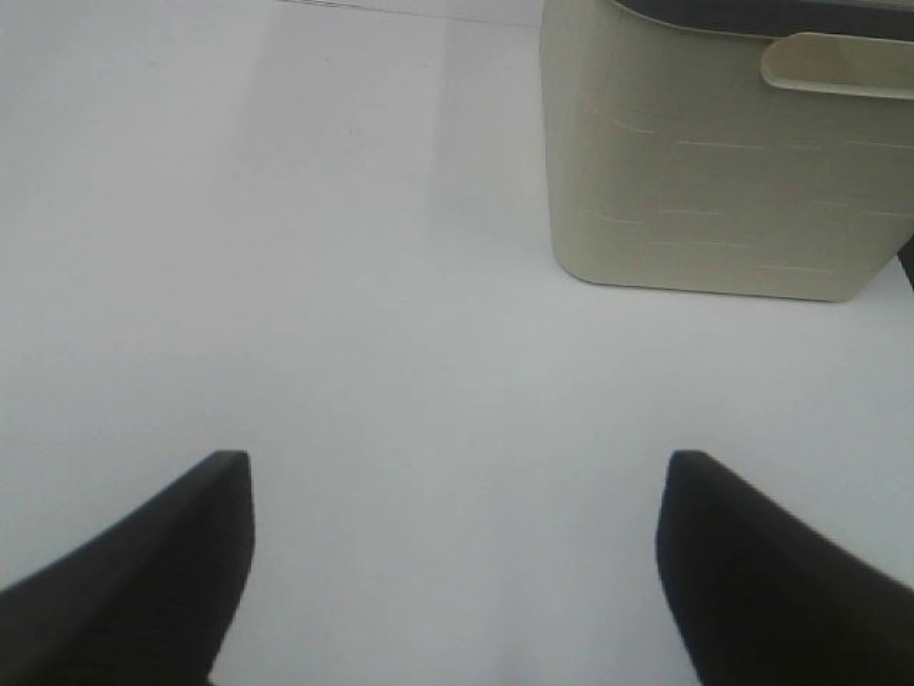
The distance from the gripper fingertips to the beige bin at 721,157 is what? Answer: 26.6 cm
